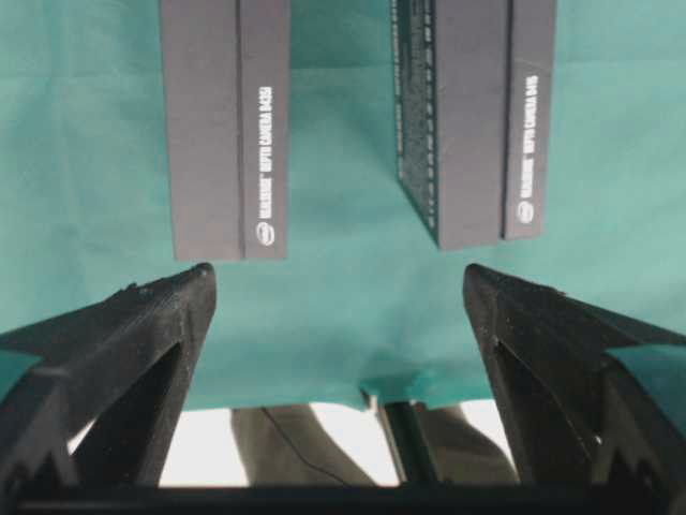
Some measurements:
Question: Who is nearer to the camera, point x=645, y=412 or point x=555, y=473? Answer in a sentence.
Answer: The nearer to the camera, of point x=645, y=412 and point x=555, y=473, is point x=645, y=412.

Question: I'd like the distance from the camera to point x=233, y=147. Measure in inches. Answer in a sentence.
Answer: Looking through the camera, point x=233, y=147 is about 11.8 inches away.

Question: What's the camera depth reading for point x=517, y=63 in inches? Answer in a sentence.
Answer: Seen from the camera, point x=517, y=63 lies at a depth of 12.1 inches.

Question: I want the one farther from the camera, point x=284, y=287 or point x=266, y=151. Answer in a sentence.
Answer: Seen from the camera, of point x=284, y=287 and point x=266, y=151 the further one is point x=284, y=287.

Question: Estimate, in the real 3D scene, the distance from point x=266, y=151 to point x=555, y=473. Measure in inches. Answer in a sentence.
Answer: In the real scene, point x=266, y=151 and point x=555, y=473 are separated by 8.2 inches, point to point.

